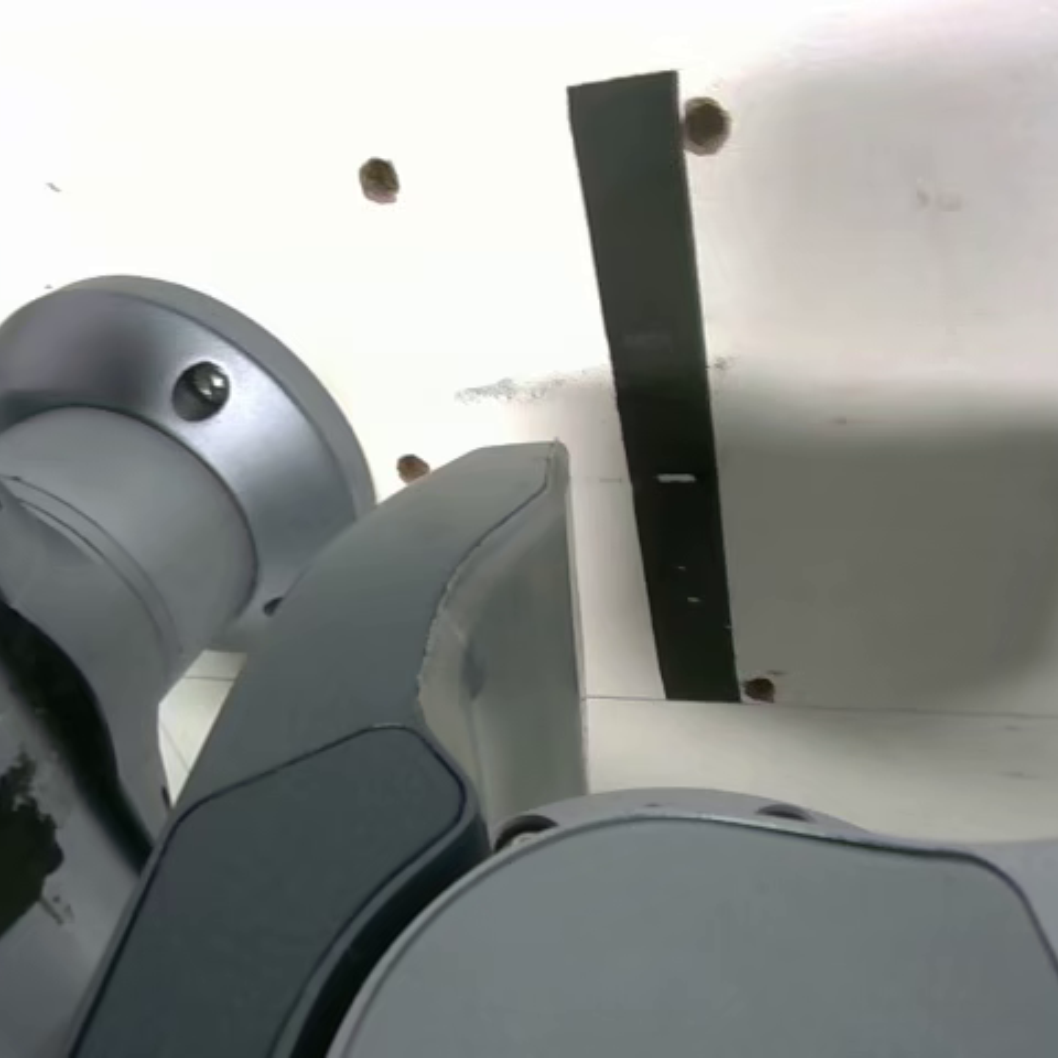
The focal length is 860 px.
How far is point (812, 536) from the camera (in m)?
0.192
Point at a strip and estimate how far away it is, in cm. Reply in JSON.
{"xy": [624, 122], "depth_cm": 15.4}
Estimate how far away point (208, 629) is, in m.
0.194
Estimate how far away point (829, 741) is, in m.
0.225
